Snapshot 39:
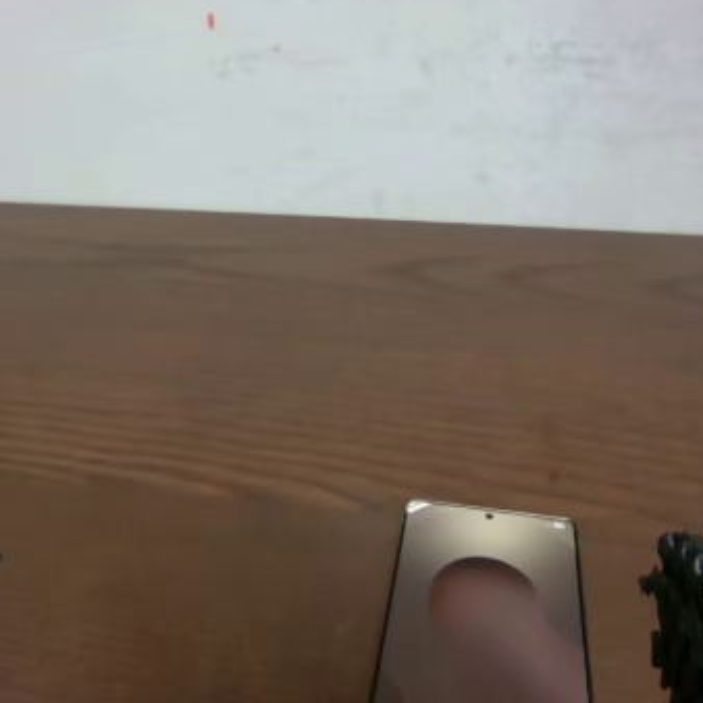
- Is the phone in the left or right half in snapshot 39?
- right
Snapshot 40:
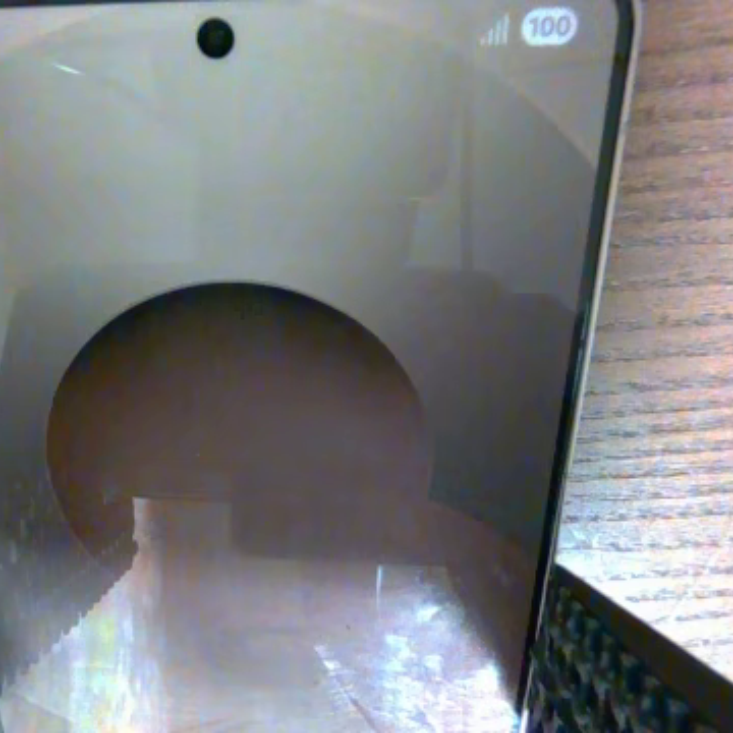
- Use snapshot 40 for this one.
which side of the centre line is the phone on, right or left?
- left
